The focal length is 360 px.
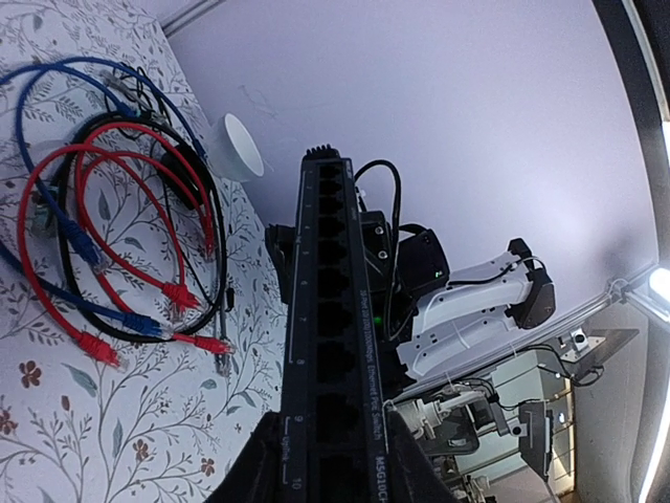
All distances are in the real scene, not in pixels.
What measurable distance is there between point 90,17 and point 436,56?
614mm

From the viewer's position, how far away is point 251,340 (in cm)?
44.0

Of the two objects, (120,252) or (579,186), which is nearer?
(120,252)

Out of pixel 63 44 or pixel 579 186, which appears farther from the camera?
pixel 579 186

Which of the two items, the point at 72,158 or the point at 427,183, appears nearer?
the point at 72,158

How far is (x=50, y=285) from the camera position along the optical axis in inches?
7.25

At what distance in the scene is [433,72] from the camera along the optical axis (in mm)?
641

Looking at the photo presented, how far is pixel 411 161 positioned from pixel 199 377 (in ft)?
1.864

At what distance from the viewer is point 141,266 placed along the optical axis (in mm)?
298

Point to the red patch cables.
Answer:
[92, 348]

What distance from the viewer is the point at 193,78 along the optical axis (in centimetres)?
65.3

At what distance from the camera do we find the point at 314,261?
0.117m

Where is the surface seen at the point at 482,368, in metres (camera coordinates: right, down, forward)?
(0.381, 0.309, 0.816)

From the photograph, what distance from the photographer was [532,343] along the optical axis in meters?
0.803

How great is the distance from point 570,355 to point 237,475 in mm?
997

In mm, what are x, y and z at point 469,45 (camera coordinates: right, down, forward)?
(284, -413, 619)

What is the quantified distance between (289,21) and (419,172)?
40.9cm

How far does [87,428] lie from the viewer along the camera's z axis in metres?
0.170
